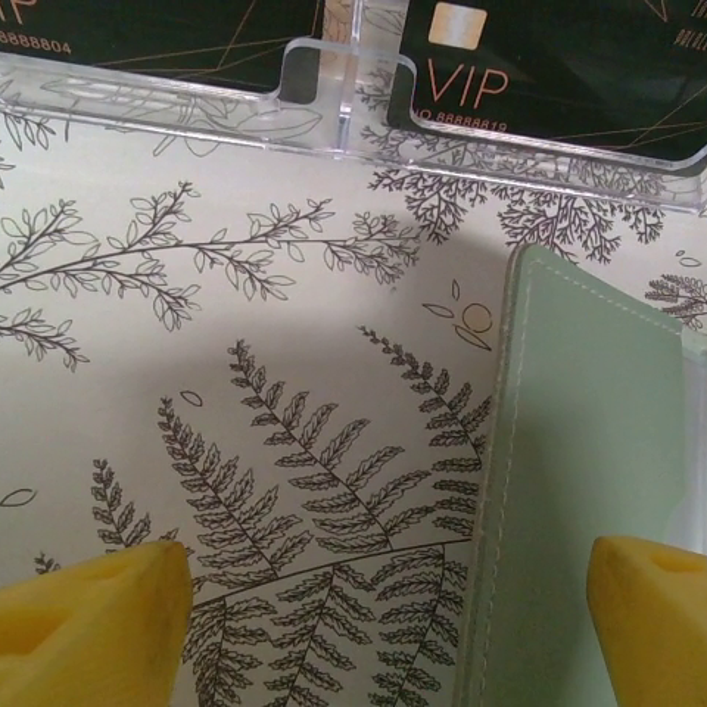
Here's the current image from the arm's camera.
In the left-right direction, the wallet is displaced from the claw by 57 millimetres to the right.
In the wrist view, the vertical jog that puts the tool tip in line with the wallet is 1 millimetre up.
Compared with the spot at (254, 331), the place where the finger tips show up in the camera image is lower.
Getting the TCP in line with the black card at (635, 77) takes 56 millimetres to the right and 72 millimetres up.
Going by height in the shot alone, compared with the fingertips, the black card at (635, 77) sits higher.
